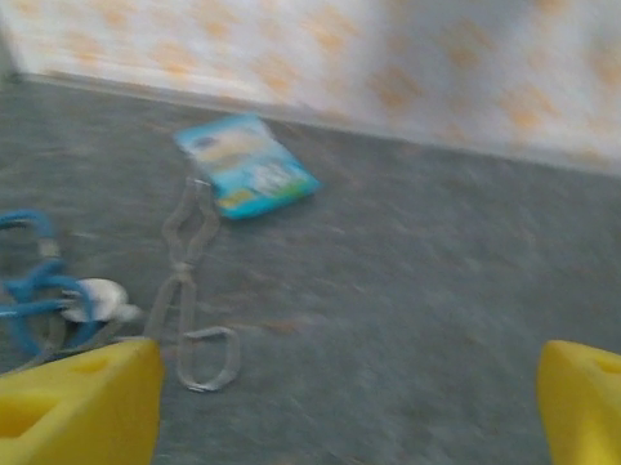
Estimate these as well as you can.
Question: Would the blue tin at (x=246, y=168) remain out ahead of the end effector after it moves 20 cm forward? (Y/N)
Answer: Y.

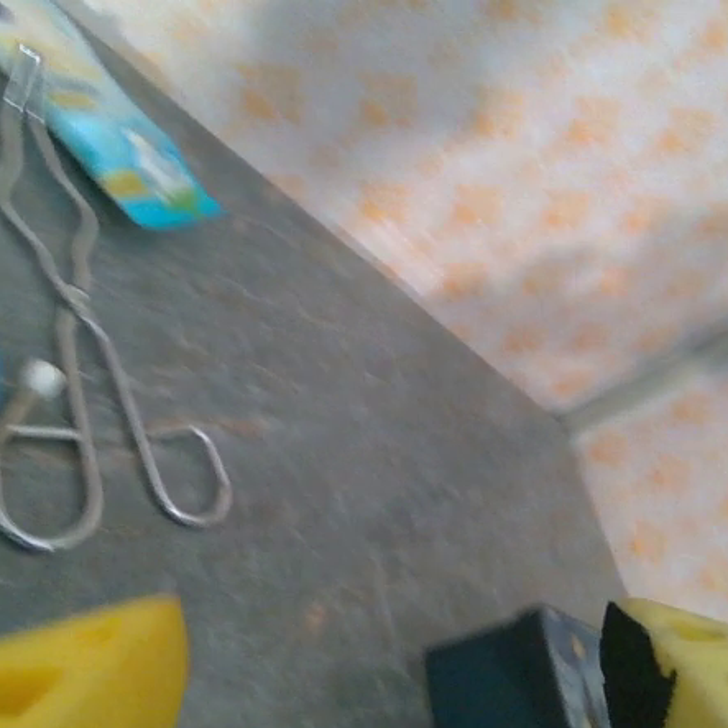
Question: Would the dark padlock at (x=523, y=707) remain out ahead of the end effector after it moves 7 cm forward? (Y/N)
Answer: Y.

